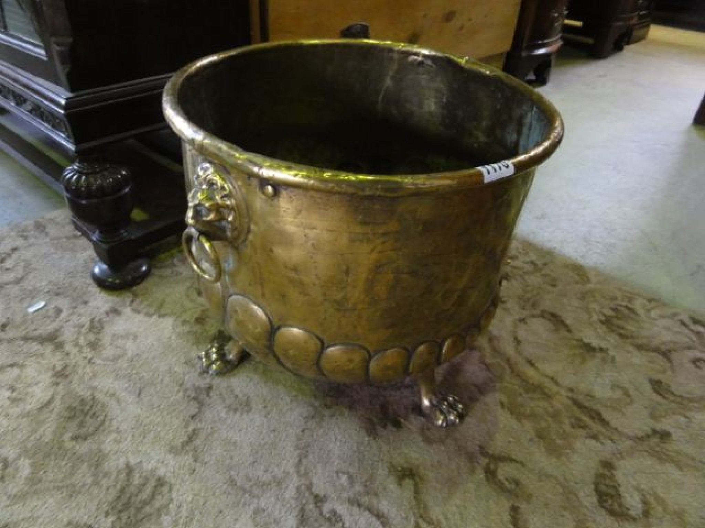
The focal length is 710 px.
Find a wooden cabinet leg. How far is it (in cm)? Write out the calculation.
Position in the image: (104, 218)
Endpoints: (86, 157), (125, 287)
Size in pixels = sqrt((125 - 86)^2 + (287 - 157)^2) = 136 px
Real size ≈ 19.5 cm
Depth = focal length * real size / size in pixels = 710 * 19.5 / 136 = 101.8 cm
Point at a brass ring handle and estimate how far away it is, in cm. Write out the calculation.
Position in the image: (209, 251)
Endpoints: (186, 229), (217, 281)
Size in pixels = sqrt((217 - 186)^2 + (281 - 229)^2) = 61 px
Real size ≈ 6.5 cm
Depth = focal length * real size / size in pixels = 710 * 6.5 / 61 = 75.7 cm
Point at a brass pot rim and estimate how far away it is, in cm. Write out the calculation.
Position in the image: (340, 177)
Endpoints: (170, 126), (557, 145)
Size in pixels = sqrt((557 - 170)^2 + (145 - 126)^2) = 387 px
Real size ≈ 35.2 cm
Depth = focal length * real size / size in pixels = 710 * 35.2 / 387 = 64.6 cm
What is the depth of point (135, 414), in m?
0.900
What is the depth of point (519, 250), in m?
1.275
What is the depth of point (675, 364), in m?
1.027
